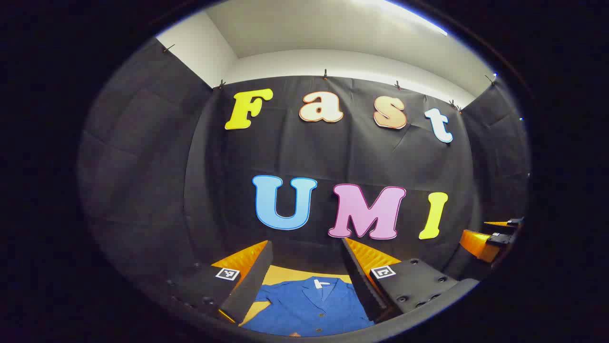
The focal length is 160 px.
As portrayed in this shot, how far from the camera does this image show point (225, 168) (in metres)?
0.755

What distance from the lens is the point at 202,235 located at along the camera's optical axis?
67.9 cm

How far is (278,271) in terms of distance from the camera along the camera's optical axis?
26.44 inches

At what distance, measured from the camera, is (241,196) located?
0.743 metres

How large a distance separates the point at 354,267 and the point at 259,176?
696 millimetres

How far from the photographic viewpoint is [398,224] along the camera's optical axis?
62.1 cm

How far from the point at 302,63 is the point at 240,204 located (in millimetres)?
1123

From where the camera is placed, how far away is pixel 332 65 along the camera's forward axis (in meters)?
0.779

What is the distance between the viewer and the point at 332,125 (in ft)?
2.376

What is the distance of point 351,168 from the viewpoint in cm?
69.4

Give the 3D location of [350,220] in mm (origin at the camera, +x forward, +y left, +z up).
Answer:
(685, -224, -247)

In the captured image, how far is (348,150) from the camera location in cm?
70.1

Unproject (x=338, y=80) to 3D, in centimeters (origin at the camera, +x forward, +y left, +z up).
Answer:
(74.2, -20.9, 65.3)

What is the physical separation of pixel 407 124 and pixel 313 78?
2.061 ft

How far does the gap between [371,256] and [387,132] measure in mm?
757

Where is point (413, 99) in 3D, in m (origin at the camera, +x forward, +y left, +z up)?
(0.626, -0.655, 0.518)

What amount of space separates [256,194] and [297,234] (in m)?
0.307

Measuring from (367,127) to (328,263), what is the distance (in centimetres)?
85.0
